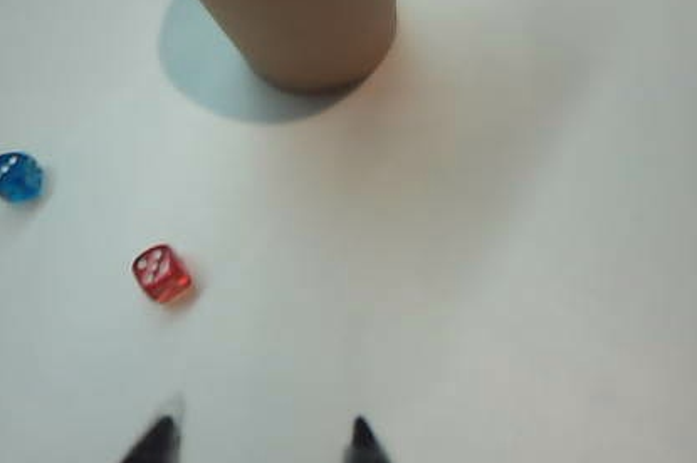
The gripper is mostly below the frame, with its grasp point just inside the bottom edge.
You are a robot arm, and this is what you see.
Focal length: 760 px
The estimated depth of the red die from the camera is 210 mm.
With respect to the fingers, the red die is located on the left.
